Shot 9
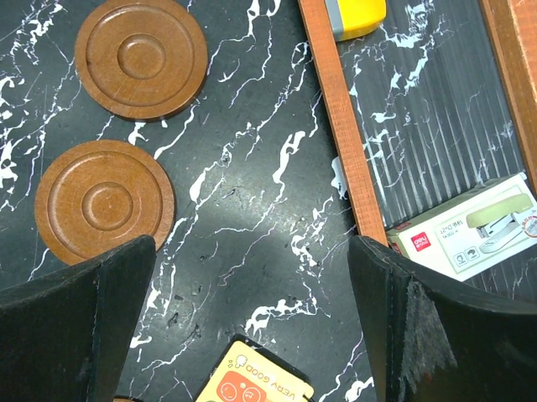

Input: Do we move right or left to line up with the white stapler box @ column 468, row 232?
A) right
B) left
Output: A)
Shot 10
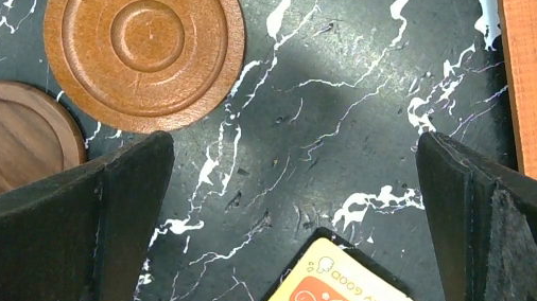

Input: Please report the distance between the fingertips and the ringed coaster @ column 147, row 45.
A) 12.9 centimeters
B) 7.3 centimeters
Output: A)
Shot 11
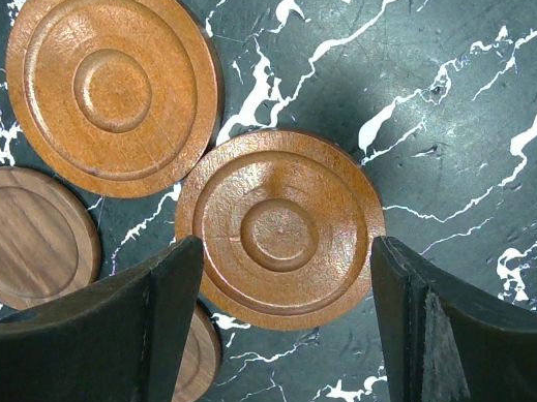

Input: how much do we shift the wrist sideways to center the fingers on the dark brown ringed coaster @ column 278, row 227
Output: left by 0.6 centimeters
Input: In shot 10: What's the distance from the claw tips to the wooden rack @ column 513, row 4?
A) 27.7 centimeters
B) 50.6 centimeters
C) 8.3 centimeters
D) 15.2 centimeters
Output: D)
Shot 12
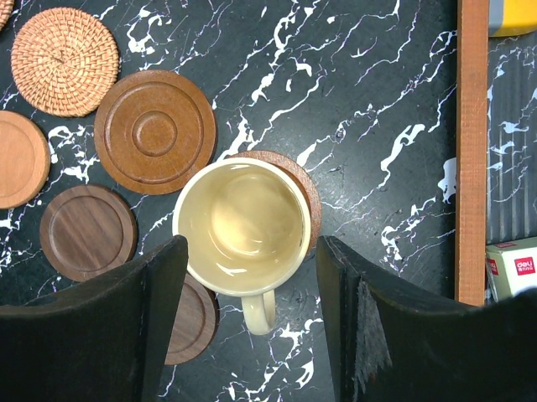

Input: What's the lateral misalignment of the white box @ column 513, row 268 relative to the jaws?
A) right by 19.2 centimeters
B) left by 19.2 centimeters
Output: A)
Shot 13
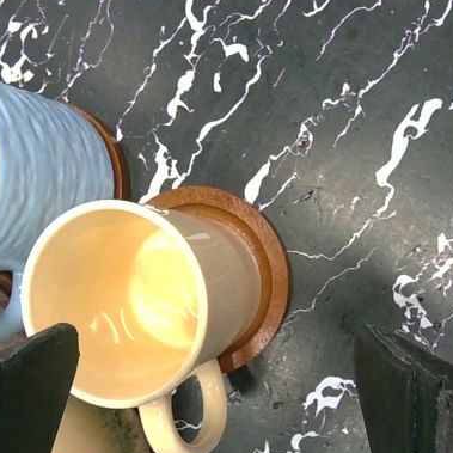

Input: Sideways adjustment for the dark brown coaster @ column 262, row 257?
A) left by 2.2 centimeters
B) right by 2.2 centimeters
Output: B)
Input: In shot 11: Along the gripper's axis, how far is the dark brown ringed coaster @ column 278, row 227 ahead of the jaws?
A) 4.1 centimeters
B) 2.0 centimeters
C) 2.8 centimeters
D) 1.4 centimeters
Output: A)
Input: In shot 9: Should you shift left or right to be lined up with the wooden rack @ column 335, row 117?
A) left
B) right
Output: B)
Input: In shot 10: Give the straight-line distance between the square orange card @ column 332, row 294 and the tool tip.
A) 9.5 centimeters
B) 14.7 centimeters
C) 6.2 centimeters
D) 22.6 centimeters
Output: B)
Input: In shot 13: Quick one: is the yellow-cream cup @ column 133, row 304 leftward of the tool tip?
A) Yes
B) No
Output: A)
